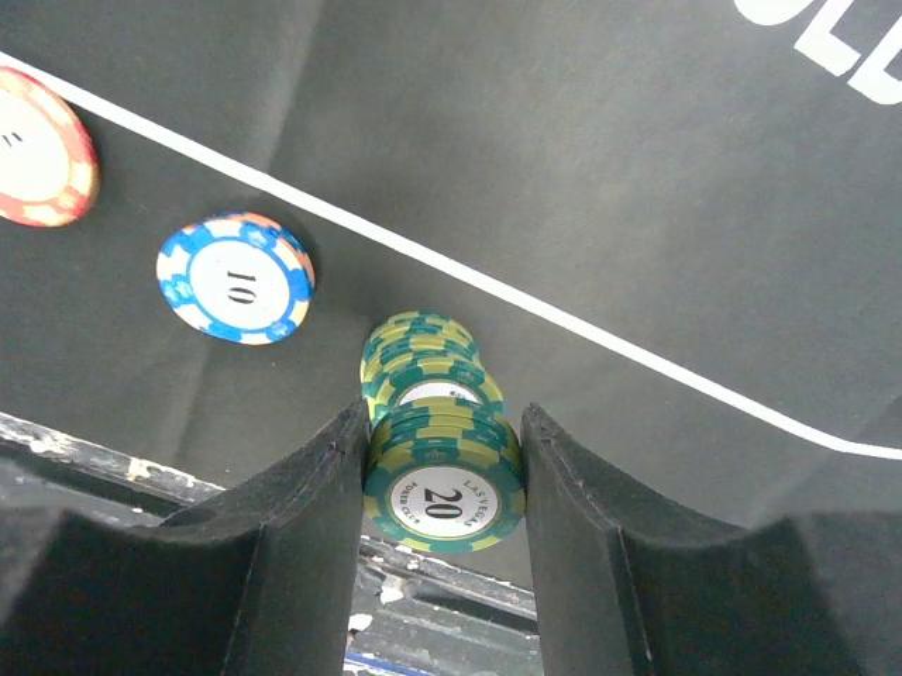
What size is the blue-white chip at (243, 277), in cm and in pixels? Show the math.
Real span ≈ 4.8 cm
Edges: (159, 252), (310, 298)
Span in the image = √((310 − 159)² + (298 − 252)²) = 158 px
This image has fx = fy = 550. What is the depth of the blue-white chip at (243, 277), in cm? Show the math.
Depth = focal length × real span ÷ span in the image = 550 × 4.8 ÷ 158 = 16.7 cm
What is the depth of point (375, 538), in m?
0.25
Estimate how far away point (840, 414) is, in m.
0.20
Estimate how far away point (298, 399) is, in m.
0.20
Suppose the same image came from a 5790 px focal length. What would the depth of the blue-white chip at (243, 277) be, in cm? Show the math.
Depth = focal length × real span ÷ span in the image = 5790 × 4.8 ÷ 158 = 175.9 cm
